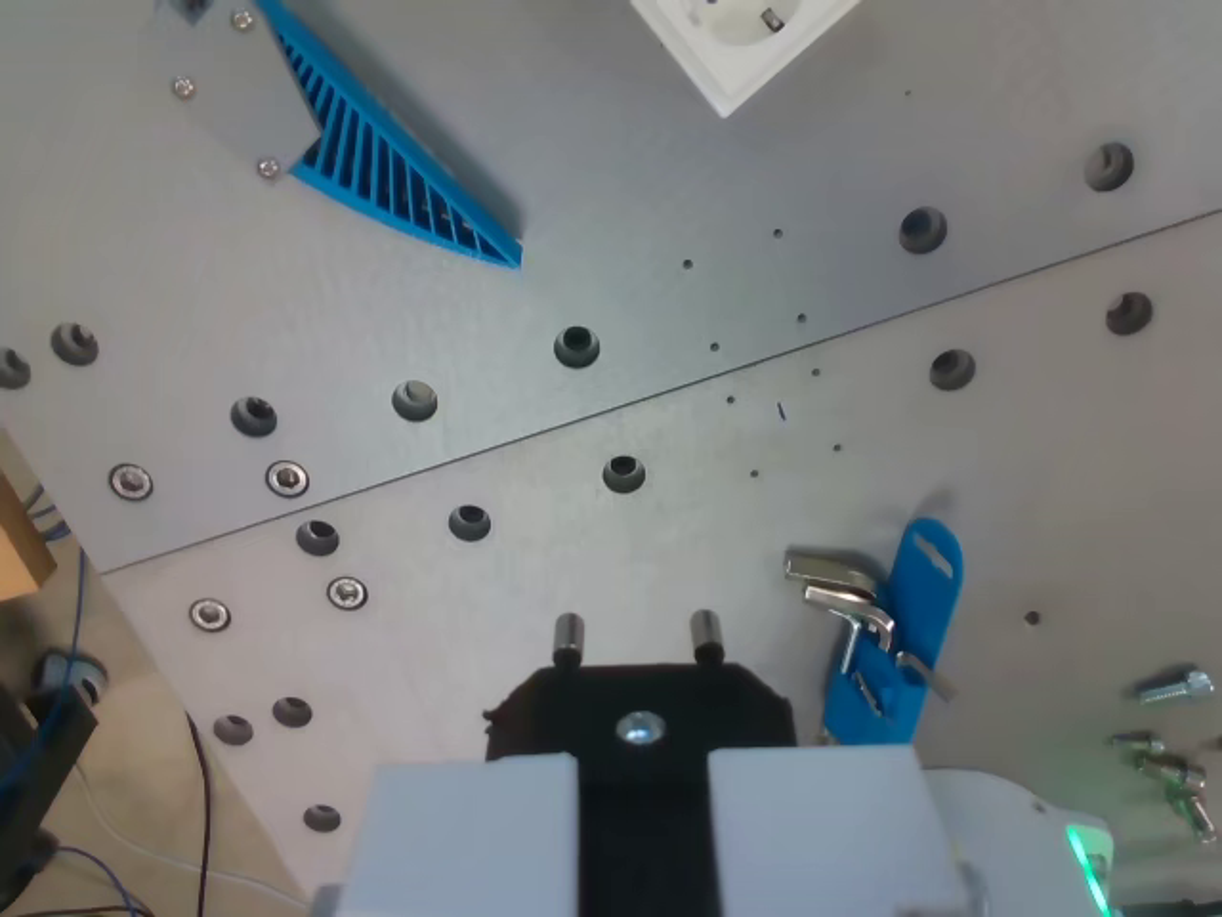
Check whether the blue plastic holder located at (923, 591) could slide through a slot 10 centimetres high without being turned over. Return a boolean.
true
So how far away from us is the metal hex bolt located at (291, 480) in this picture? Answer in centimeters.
48.6 centimetres
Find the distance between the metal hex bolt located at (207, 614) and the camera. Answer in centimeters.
51.6 centimetres
